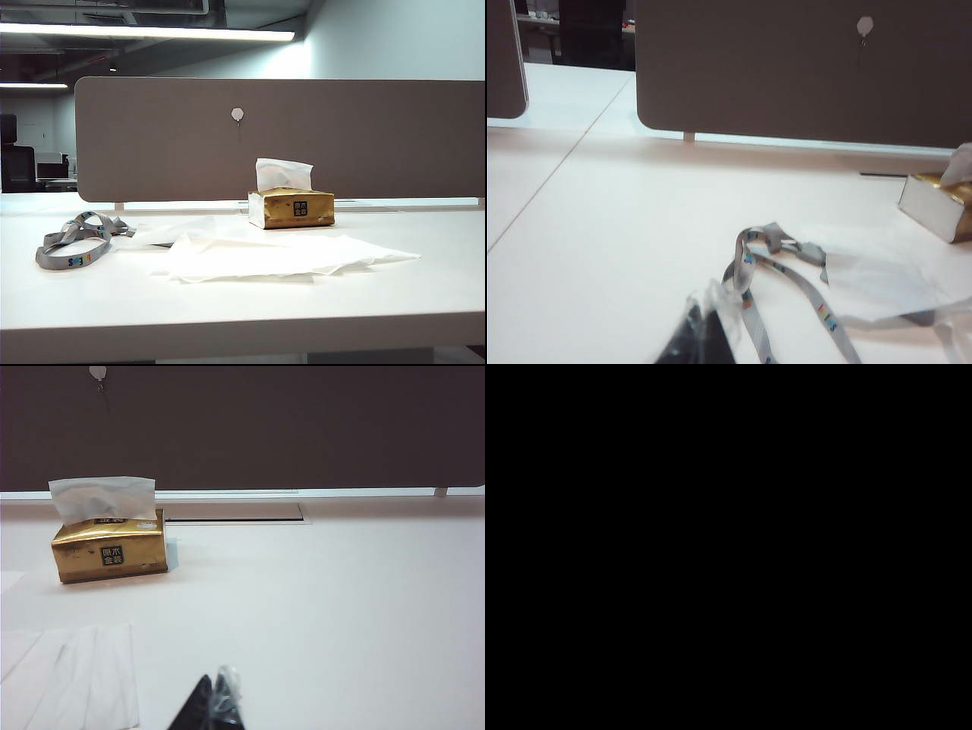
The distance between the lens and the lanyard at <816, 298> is 12.8 in.
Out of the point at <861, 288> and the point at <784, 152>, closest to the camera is the point at <861, 288>.
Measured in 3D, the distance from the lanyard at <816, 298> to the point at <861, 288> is 2.3 in.
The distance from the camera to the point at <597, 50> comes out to 106.3 in.
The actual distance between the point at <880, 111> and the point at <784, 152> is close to 8.5 in.
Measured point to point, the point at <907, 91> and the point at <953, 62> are 4.0 in apart.
